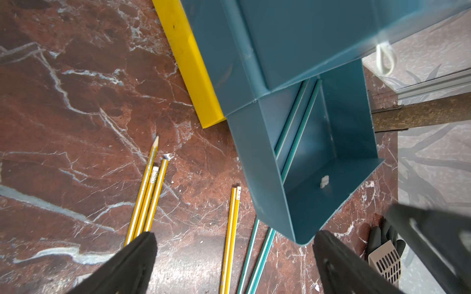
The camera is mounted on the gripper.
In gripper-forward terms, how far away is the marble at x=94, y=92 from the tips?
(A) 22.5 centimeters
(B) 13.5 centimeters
B
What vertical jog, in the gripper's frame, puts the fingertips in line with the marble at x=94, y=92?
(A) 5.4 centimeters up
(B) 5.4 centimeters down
A
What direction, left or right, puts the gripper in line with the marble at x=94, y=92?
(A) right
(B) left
B
